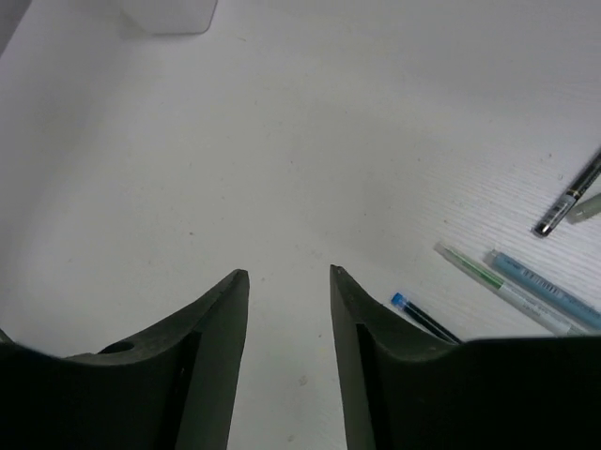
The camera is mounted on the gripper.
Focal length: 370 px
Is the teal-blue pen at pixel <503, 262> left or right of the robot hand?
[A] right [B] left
A
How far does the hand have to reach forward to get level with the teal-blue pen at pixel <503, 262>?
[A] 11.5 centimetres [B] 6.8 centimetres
B
